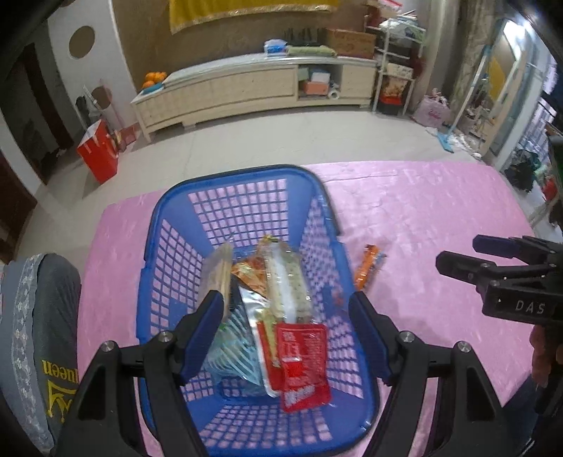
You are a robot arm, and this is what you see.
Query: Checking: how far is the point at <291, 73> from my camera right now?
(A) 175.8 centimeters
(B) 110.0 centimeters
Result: B
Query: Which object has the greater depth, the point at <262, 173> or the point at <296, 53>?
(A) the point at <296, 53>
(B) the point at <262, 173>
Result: A
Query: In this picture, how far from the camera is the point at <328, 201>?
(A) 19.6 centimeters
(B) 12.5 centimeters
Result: A
